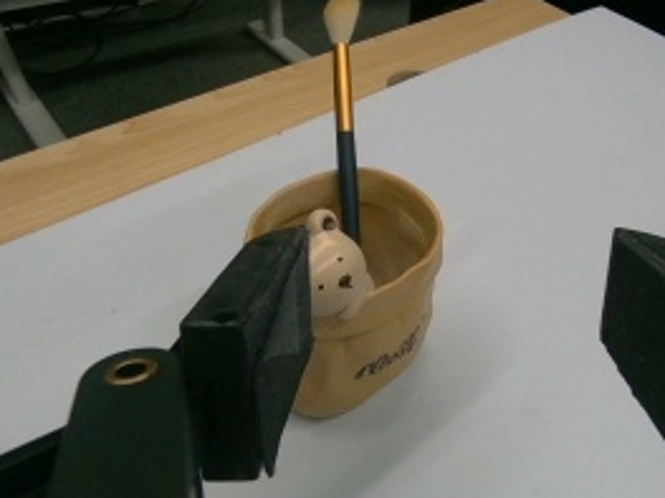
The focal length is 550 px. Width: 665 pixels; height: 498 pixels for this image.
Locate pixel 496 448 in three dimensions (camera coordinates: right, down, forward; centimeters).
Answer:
(7.1, 8.7, 23.1)

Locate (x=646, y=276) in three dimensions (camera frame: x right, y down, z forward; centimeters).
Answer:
(5.0, 0.5, 8.2)

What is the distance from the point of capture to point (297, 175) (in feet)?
1.156

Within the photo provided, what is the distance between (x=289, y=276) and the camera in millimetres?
91

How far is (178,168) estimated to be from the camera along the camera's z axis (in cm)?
38.8

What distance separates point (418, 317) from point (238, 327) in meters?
0.161

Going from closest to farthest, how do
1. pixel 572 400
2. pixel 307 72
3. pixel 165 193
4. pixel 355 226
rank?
pixel 355 226 < pixel 572 400 < pixel 165 193 < pixel 307 72

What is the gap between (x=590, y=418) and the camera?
23.9 centimetres

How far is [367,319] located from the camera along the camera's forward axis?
0.652 ft

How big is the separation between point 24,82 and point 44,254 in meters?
1.457

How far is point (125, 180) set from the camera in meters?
0.377

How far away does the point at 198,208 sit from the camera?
333mm

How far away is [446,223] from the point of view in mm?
325

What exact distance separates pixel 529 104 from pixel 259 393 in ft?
1.313

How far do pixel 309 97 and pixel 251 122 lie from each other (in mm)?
56

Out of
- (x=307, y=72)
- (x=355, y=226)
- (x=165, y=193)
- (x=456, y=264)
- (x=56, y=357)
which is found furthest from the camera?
(x=307, y=72)

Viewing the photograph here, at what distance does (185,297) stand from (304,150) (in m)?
0.133

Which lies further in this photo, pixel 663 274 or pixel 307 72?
pixel 307 72

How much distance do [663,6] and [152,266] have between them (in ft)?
2.817

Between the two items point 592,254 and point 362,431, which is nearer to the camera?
point 362,431

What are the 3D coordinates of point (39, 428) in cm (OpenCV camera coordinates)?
(-12.0, 7.4, 24.3)

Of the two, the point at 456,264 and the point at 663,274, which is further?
the point at 456,264

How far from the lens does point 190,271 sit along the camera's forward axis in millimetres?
300
